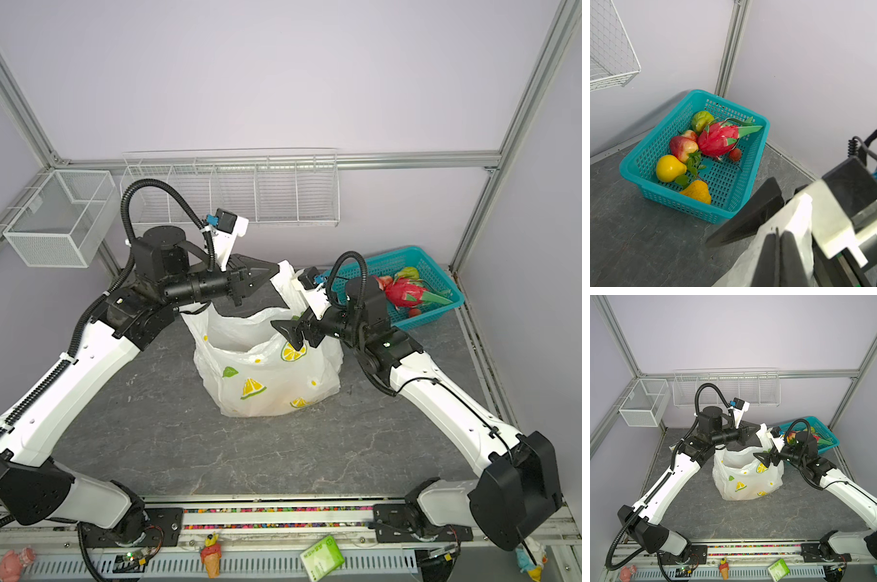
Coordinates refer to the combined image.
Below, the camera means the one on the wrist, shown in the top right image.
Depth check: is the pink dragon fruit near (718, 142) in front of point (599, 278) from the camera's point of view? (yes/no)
no
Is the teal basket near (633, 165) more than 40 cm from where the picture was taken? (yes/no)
yes
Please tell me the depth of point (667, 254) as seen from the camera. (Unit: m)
approx. 0.498 m
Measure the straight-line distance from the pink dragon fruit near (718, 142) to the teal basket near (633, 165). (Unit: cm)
approx. 20.4 cm
